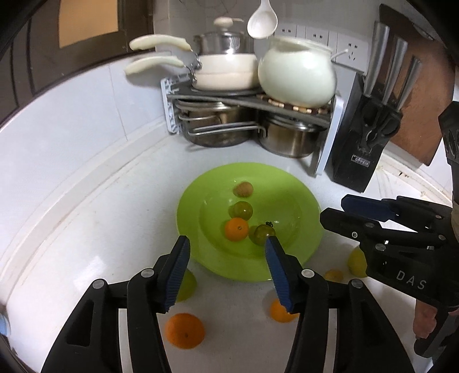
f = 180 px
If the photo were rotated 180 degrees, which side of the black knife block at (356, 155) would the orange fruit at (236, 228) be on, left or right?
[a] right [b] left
[a]
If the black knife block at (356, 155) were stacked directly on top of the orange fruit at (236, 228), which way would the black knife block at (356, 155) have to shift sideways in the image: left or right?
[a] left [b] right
[a]
